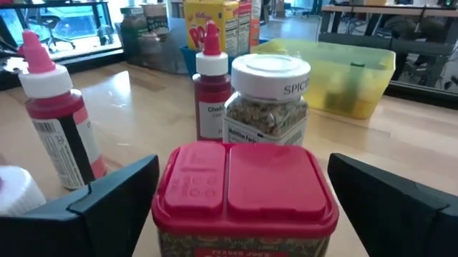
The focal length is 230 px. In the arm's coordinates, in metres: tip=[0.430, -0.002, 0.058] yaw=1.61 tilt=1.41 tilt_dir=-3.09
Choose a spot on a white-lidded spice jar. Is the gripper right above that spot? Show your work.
White-lidded spice jar: pixel (266, 96)
Where the gripper would land: (250, 168)
Offset right in the picture ≈ 0.011 m
Offset up in the picture ≈ 0.028 m
Picture right, in the arm's axes = (cos(yaw), sin(yaw)) = (cos(1.61), sin(1.61)) = (-0.039, 0.999)
Picture up, in the arm's axes = (-sin(yaw), cos(yaw)) = (-0.999, -0.039)
Move = offset right × picture right + offset up × picture up = 0.011 × (-0.039, 0.999) + 0.028 × (-0.999, -0.039) = (-0.028, 0.010) m
Goal = tip + move = (0.430, -0.002) + (-0.028, 0.010) = (0.402, 0.008) m
Length of the move = √((-0.028)² + 0.010²) = 0.030 m
Lined up (within 0.02 m)? 0.030 ≥ 0.02, so no
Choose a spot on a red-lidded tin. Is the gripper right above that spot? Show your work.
Red-lidded tin: pixel (245, 196)
Where the gripper would land: (250, 168)
Offset right in the picture ≈ -0.004 m
Offset up in the picture ≈ -0.026 m
Picture right, in the arm's axes = (cos(yaw), sin(yaw)) = (cos(1.61), sin(1.61)) = (-0.039, 0.999)
Picture up, in the arm's axes = (-sin(yaw), cos(yaw)) = (-0.999, -0.039)
Move = offset right × picture right + offset up × picture up = -0.004 × (-0.039, 0.999) + (-0.026) × (-0.999, -0.039) = (0.026, -0.003) m
Goal = tip + move = (0.430, -0.002) + (0.026, -0.003) = (0.456, -0.005) m
Length of the move = √(0.026² + (-0.003)²) = 0.026 m
Lined up (within 0.02 m)? 0.026 ≥ 0.02, so no
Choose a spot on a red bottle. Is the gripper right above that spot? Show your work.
Red bottle: pixel (211, 88)
Where the gripper would land: (250, 168)
Offset right in the picture ≈ -0.025 m
Offset up in the picture ≈ 0.108 m
Picture right, in the arm's axes = (cos(yaw), sin(yaw)) = (cos(1.61), sin(1.61)) = (-0.039, 0.999)
Picture up, in the arm's axes = (-sin(yaw), cos(yaw)) = (-0.999, -0.039)
Move = offset right × picture right + offset up × picture up = -0.025 × (-0.039, 0.999) + 0.108 × (-0.999, -0.039) = (-0.107, -0.029) m
Goal = tip + move = (0.430, -0.002) + (-0.107, -0.029) = (0.323, -0.031) m
Length of the move = √((-0.107)² + (-0.029)²) = 0.111 m
Lined up (within 0.02 m)? 0.111 ≥ 0.02, so no
